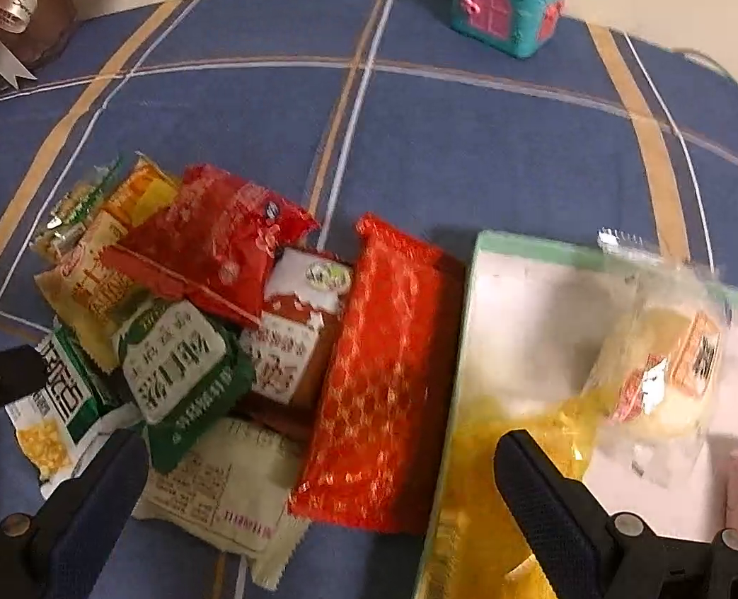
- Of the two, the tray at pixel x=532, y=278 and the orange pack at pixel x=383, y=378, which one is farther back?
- the tray
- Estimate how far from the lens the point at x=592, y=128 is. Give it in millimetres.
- 249 millimetres
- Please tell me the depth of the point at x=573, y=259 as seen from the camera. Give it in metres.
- 0.176 metres
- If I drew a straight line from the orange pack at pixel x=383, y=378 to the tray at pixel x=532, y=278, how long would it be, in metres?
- 0.089 metres
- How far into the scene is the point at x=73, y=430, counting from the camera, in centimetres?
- 14.5 centimetres
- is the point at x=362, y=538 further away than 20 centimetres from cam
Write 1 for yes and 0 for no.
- 0
